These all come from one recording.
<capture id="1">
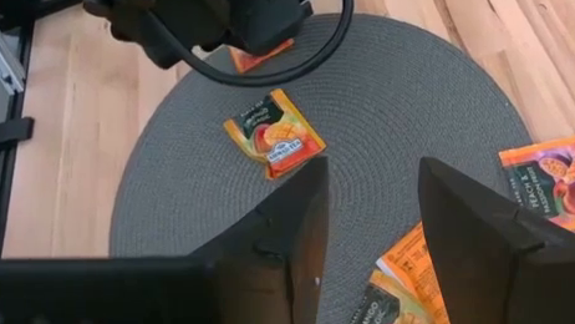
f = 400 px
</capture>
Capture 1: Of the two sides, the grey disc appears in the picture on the right.
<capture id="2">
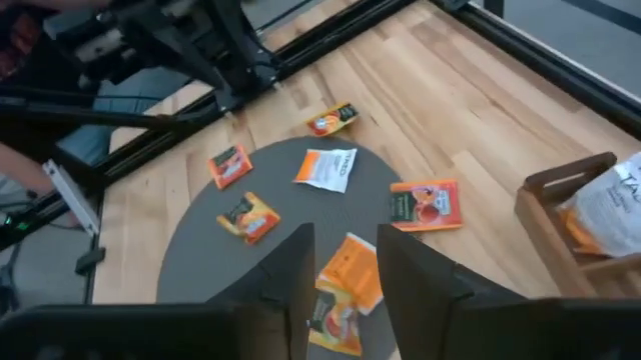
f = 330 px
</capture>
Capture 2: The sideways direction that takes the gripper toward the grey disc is left.
